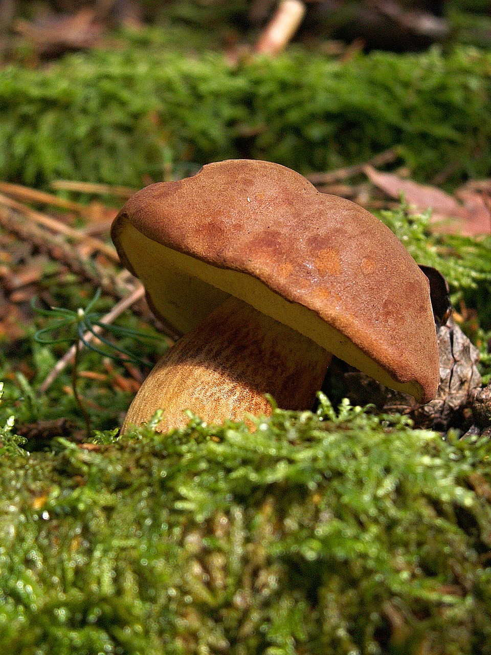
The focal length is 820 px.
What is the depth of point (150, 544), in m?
0.135
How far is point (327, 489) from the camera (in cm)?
13.5
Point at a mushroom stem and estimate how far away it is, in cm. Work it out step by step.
Pixel: (230, 371)
Edges: (134, 398), (322, 349)
Size in pixels = √((322 - 134)² + (398 - 349)²) = 194 px
True size ≈ 4.2 cm
Depth = focal length · true size / size in pixels = 820 · 4.2 / 194 = 17.8 cm
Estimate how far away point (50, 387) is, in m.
0.233
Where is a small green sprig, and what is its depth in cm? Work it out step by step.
Pixel: (77, 337)
Edges: (33, 298), (150, 366)
Size in pixels = √((150 - 33)² + (366 - 298)²) = 135 px
True size ≈ 3.4 cm
Depth = focal length · true size / size in pixels = 820 · 3.4 / 135 = 20.7 cm
